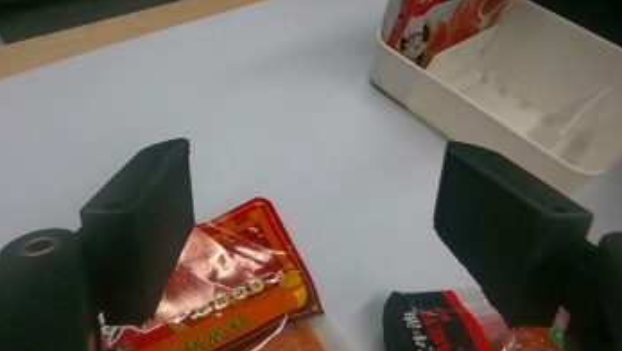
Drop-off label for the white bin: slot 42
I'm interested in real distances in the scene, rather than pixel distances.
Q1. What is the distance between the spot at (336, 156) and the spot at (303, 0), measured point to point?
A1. Approx. 27 centimetres.

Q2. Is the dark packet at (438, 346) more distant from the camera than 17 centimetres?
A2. Yes.

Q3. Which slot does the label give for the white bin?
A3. Slot 42

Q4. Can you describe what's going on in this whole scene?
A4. Two dark gripper jaws are open above a pale tabletop, with a red and orange packet and a black and red packet lying near the bottom of the view. A white plastic bin sits at the upper right with a red package in its left end. A strip of light wood-coloured edge runs along the top left.

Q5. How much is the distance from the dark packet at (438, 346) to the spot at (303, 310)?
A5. Approx. 8 centimetres.

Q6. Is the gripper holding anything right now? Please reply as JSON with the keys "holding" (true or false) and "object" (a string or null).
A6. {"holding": false, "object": null}

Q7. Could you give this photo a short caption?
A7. Robot gripper over food packets

